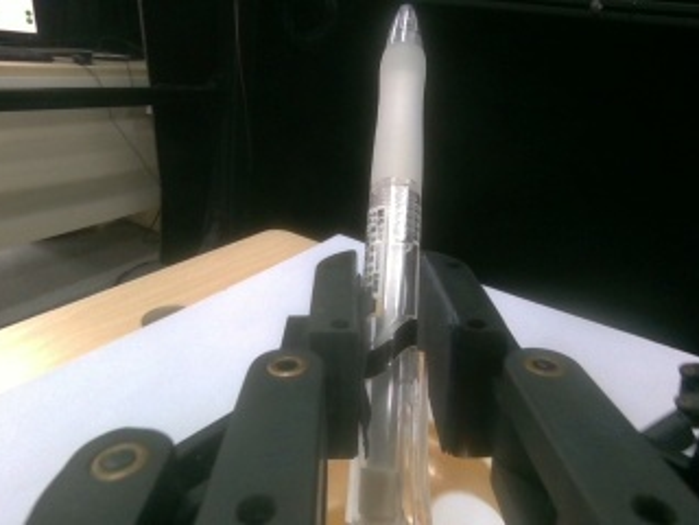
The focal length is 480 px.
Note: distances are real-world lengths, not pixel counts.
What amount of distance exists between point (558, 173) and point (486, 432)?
873mm

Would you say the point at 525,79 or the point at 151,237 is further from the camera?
the point at 151,237

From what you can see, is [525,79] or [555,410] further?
[525,79]

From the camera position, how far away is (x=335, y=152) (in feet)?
3.821

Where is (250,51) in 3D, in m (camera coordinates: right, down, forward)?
(-0.262, -0.555, 1.242)

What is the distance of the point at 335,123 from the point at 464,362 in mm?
1127

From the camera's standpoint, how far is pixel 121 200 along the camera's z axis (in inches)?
63.59

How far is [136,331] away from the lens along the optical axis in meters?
0.369

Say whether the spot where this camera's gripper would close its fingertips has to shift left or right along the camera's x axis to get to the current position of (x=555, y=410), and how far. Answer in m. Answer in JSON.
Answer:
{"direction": "right", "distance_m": 0.019}

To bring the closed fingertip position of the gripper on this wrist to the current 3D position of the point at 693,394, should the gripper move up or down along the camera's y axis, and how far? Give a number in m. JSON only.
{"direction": "down", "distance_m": 0.067}

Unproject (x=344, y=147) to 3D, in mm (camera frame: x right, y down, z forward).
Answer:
(-14, -277, 1148)

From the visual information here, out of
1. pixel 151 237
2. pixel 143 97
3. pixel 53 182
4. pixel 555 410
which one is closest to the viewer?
pixel 555 410

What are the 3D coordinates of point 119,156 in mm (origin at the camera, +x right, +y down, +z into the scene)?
(-758, -348, 1542)

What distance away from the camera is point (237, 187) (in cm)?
139.3

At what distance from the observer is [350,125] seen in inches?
44.29

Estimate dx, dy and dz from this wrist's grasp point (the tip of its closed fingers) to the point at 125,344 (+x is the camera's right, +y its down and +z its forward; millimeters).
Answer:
(-176, 54, 238)

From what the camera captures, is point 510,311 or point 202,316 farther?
point 510,311

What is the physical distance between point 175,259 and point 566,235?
3.872 ft

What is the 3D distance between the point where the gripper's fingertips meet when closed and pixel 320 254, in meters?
0.428

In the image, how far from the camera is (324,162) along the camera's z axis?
3.916ft

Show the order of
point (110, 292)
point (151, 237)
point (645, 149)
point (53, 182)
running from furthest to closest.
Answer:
point (151, 237), point (53, 182), point (645, 149), point (110, 292)

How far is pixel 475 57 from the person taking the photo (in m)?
0.886

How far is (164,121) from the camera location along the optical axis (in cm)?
133.0

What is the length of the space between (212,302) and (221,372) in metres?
0.098

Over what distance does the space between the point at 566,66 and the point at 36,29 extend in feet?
4.923

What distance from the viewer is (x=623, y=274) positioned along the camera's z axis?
2.767 feet

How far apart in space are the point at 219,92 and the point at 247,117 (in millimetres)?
106
